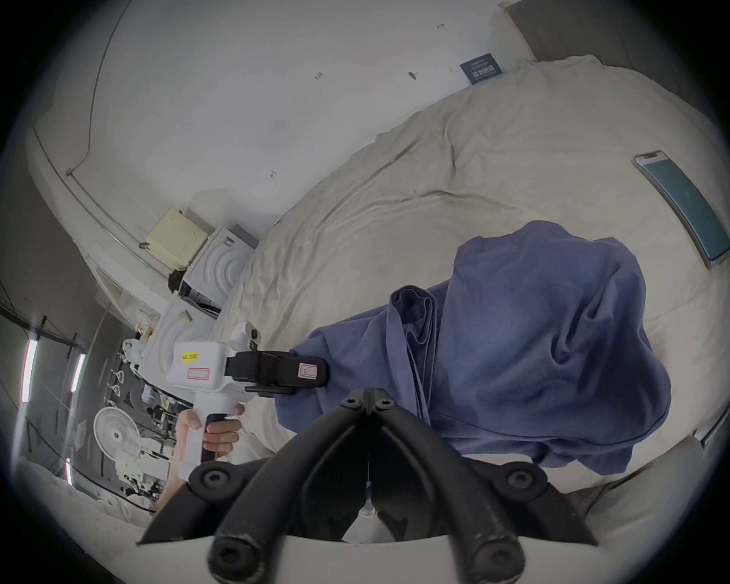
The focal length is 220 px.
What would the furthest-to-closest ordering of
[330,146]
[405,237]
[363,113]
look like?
[330,146], [363,113], [405,237]

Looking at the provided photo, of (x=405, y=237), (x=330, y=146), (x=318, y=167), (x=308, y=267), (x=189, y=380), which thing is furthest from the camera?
(x=318, y=167)

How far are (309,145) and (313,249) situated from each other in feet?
2.931

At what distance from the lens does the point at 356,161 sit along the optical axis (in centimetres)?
80.6

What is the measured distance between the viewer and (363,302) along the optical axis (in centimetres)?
29.8

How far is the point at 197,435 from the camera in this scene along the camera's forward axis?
6.92 inches

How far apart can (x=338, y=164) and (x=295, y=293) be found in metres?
0.970

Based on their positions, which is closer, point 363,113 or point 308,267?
point 308,267

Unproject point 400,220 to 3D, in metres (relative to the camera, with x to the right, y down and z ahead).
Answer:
(0.057, -0.113, 0.333)

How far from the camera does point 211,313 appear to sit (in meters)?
1.246

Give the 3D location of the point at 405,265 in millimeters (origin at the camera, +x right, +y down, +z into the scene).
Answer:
(52, -34, 277)

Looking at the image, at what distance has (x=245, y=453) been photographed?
1.083 ft

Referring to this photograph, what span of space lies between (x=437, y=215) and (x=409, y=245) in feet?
0.190

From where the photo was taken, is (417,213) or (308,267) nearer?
(417,213)

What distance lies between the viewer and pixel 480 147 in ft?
0.942

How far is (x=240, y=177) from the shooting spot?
1217mm

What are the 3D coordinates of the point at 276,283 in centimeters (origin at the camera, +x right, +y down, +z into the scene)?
(-23.8, -2.2, 56.3)

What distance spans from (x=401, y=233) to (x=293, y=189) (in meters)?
1.221

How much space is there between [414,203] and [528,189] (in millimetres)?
180

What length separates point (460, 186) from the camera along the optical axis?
274 mm

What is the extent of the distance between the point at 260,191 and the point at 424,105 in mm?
1151

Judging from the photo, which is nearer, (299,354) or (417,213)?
(299,354)

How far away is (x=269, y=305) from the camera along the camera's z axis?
1.709 ft
